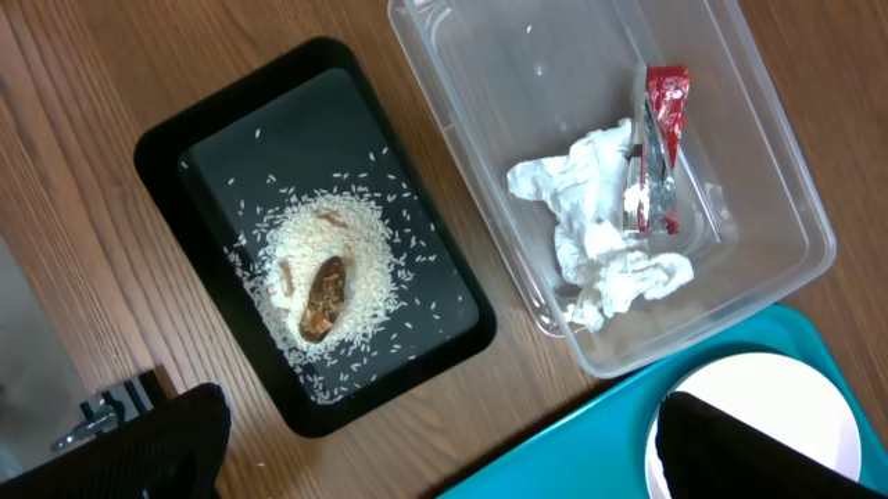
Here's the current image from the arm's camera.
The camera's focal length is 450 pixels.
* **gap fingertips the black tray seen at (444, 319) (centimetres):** 29
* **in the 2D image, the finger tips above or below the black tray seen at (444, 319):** below
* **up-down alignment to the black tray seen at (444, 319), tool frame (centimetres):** 15 down
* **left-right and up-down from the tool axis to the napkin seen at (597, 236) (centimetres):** 11 to the right, 7 down
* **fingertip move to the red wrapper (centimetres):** 16 to the right, 0 up, 27 forward
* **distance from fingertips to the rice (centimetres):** 29
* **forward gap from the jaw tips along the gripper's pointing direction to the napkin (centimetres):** 24
